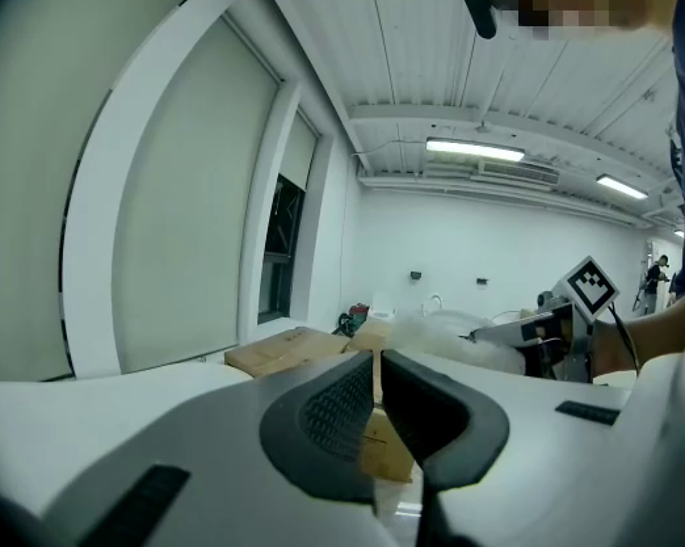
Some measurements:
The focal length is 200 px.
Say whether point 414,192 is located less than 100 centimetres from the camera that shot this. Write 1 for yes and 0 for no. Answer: 0
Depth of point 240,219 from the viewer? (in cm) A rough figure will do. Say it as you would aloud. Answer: one hundred twenty-five centimetres
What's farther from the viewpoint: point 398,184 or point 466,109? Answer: point 398,184
